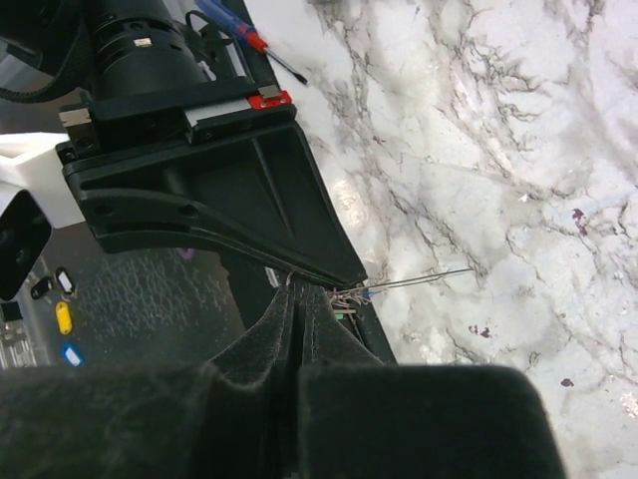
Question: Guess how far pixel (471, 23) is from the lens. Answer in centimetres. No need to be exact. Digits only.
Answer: 38

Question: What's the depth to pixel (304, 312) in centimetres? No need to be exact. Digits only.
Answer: 11

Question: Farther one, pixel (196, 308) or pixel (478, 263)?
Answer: pixel (196, 308)

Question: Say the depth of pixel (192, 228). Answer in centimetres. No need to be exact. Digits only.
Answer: 17

